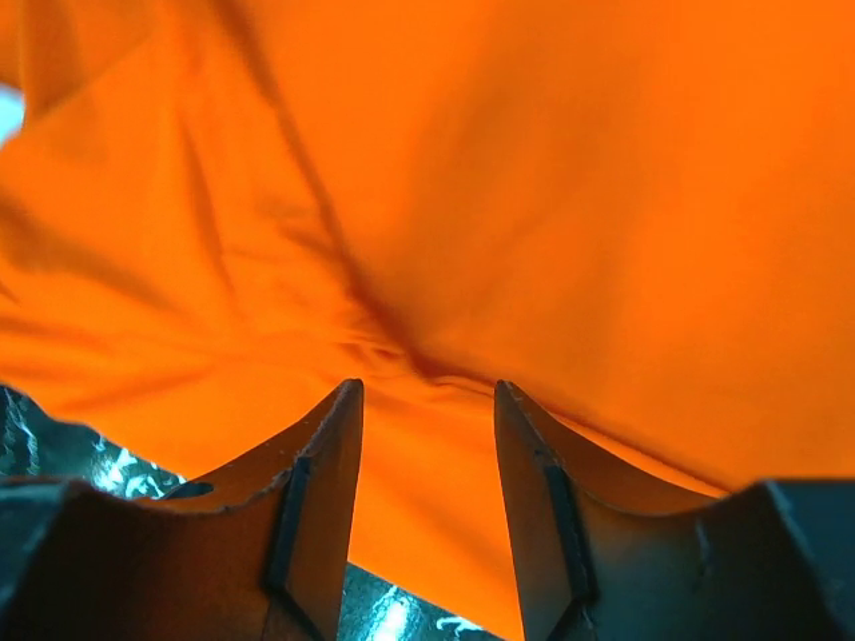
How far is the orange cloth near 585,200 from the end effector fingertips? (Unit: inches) Something like 3.8 in.
